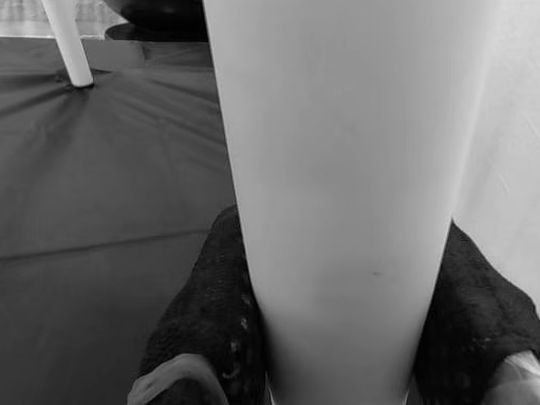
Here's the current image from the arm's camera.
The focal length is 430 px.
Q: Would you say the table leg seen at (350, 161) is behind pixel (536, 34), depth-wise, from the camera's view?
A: No
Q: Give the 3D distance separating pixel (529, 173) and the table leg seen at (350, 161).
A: 30.8 centimeters
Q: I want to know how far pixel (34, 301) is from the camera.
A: 26.2 centimeters
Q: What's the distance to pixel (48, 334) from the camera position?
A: 24.4 centimeters
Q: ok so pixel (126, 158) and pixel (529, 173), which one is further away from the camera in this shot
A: Pixel (126, 158)
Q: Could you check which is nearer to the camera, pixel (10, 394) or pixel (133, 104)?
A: Pixel (10, 394)
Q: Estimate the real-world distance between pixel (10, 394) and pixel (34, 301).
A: 6.0 centimeters
